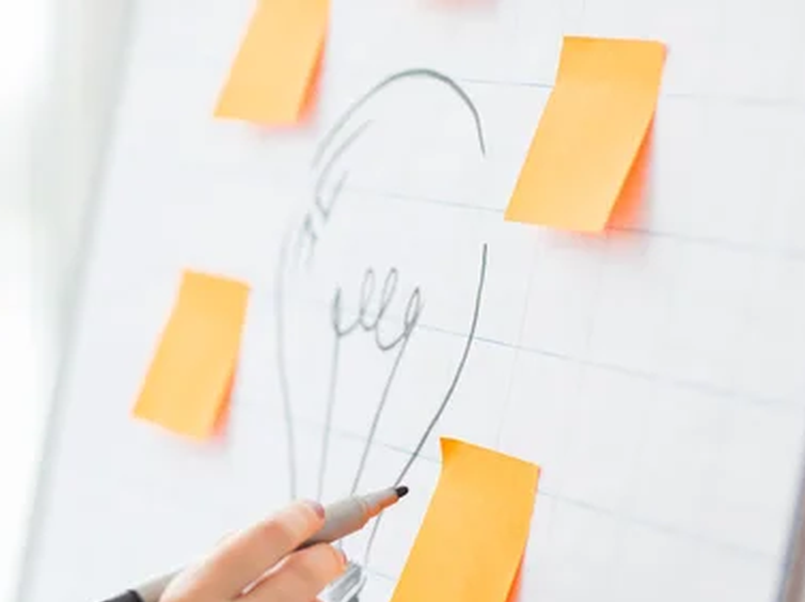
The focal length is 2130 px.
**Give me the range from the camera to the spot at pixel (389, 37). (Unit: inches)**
About 33.5 inches

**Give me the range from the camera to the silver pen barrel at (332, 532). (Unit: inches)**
About 30.5 inches

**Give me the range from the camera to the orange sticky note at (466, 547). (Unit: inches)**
About 31.0 inches

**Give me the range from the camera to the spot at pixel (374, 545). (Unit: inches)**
About 32.5 inches

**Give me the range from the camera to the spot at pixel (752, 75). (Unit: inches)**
About 28.6 inches

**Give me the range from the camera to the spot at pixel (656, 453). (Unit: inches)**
About 29.1 inches

